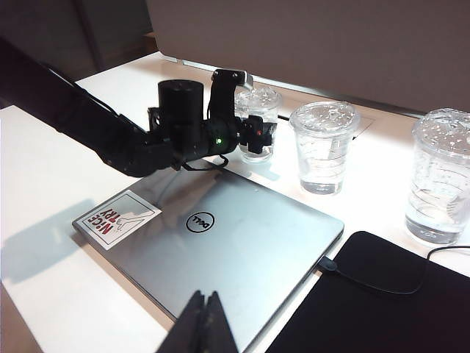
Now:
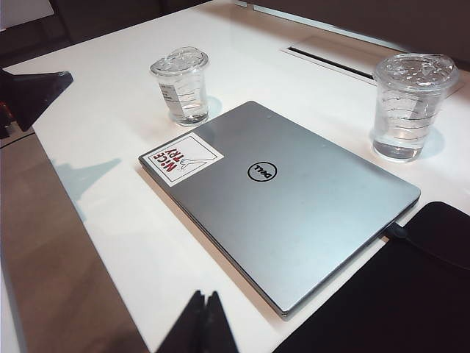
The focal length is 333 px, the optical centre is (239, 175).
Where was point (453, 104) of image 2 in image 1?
[365, 139]
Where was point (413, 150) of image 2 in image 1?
[335, 185]
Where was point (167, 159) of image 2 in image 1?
[103, 220]
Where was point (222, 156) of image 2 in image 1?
[159, 211]
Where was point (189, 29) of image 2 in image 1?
[121, 87]
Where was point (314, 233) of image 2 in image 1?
[253, 278]
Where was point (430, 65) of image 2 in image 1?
[336, 111]
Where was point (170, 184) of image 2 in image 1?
[107, 247]
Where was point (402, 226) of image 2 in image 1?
[331, 259]
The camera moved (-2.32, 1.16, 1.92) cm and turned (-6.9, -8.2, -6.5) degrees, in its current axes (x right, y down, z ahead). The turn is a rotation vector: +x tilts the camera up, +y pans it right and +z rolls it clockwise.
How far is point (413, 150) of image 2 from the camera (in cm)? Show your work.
Same point in image 1: (335, 185)
Lens distortion: small
With the camera's turn undone = (335, 185) rotated by (6.9, 8.2, 6.5) degrees = (390, 159)
Parallax in x = 390 - 413 = -23 px
Pixels from centre = 390 - 239 = 151 px
Depth = (focal length · move right - pixels from centre · move ahead) / parallax = (333 · (-2.32) - 151 · 1.92) / (-23) = (-772.56 - 289.92) / (-23) = -1062.48 / (-23) = 46.2 cm
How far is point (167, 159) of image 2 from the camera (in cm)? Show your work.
Same point in image 1: (103, 220)
Lens distortion: small
With the camera's turn undone = (103, 220) rotated by (6.9, 8.2, 6.5) degrees = (155, 166)
Parallax in x = 155 - 167 = -12 px
Pixels from centre = 155 - 239 = -84 px
Depth = (focal length · move right - pixels from centre · move ahead) / parallax = (333 · (-2.32) - (-84) · 1.92) / (-12) = (-772.56 - (-161.28)) / (-12) = -611.28 / (-12) = 50.9 cm
